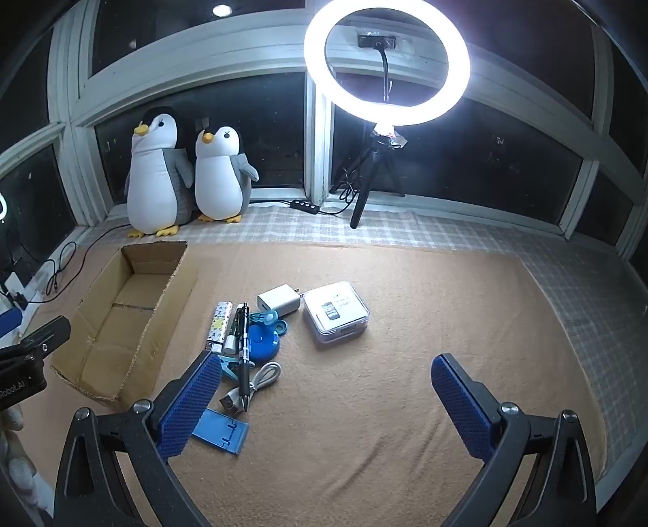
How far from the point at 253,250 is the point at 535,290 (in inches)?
22.35

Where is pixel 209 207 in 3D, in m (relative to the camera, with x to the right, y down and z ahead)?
(-0.245, -0.156, 0.474)

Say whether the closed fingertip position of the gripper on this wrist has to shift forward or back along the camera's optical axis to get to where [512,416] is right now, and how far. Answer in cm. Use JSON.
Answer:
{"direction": "back", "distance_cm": 7.4}

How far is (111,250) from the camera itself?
1.425 feet

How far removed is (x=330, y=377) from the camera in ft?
0.885

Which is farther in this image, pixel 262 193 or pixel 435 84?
pixel 262 193

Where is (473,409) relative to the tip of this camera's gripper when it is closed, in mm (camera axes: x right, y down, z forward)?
(50, 7, -63)

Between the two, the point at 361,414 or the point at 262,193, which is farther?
the point at 262,193

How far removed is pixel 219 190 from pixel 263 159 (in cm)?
15.1

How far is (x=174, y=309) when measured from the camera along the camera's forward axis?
0.295m

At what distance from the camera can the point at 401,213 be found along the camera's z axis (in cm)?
56.0

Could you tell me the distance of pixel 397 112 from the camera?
1.125 ft

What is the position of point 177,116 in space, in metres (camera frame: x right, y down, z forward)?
(-0.323, -0.361, 0.386)

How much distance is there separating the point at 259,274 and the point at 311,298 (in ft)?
0.376

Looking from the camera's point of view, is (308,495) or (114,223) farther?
(114,223)

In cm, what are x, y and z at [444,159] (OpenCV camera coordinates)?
(29.4, -30.0, 51.5)

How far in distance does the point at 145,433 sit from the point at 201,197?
1.689ft

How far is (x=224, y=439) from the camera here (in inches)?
7.99

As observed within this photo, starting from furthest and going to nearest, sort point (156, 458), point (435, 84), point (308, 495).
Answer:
point (435, 84) > point (308, 495) > point (156, 458)

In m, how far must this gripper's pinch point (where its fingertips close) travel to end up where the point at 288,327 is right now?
0.196

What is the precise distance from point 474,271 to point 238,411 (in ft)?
1.459

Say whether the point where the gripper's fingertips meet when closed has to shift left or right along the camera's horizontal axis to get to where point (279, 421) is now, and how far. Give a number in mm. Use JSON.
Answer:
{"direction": "left", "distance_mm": 49}

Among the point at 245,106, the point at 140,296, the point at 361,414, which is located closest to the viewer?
the point at 361,414

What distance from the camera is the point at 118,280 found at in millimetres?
332

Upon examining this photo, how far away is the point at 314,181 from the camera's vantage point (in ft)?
1.723

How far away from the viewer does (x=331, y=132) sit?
46.0 centimetres

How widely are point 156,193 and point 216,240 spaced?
0.604 feet
